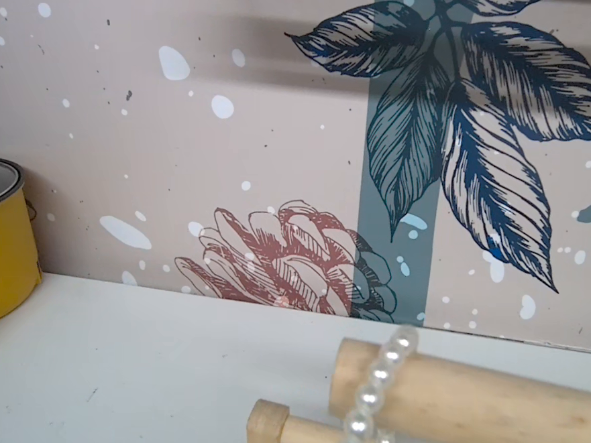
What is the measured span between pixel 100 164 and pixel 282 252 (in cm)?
22.6

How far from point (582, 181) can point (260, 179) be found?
335 millimetres

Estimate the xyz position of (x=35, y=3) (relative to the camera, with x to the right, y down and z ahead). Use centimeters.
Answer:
(-25.5, -20.3, 48.0)

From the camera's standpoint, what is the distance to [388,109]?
44.4 centimetres

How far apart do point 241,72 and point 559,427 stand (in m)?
0.428

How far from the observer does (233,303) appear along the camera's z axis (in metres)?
0.528

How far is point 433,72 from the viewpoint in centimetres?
42.0

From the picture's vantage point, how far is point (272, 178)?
50.1cm

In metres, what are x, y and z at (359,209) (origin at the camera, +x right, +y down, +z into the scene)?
(0.074, -0.013, 0.492)

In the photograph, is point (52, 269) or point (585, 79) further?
point (52, 269)

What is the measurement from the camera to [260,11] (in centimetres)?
43.5

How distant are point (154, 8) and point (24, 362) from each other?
0.338 meters

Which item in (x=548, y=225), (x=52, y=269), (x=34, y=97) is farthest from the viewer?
(x=52, y=269)

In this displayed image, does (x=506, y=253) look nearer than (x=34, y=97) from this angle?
Yes

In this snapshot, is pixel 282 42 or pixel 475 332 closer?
pixel 282 42

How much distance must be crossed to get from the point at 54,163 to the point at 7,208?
8.9 centimetres

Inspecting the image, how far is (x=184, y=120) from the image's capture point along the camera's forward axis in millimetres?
497

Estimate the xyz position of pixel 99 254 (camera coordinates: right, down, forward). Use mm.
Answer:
(-239, 38, 590)

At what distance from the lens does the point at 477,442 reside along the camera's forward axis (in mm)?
96

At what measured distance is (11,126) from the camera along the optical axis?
54.5 centimetres

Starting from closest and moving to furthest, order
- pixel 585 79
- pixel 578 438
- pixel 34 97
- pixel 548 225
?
pixel 578 438 < pixel 585 79 < pixel 548 225 < pixel 34 97

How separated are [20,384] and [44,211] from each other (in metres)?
0.218

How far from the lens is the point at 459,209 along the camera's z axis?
0.466 m
